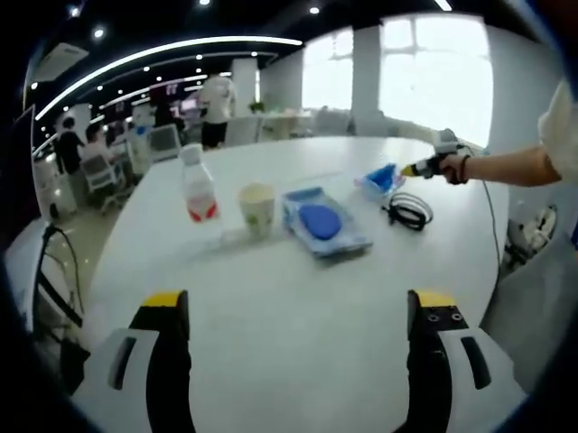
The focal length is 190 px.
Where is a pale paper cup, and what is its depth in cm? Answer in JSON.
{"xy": [257, 209], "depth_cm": 29.4}
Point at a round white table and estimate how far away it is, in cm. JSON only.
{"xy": [271, 361], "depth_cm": 15.5}
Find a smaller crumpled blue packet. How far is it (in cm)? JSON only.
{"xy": [381, 179], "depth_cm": 45.6}
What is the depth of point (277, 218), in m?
0.386
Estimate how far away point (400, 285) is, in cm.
23.8
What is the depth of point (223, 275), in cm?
25.6
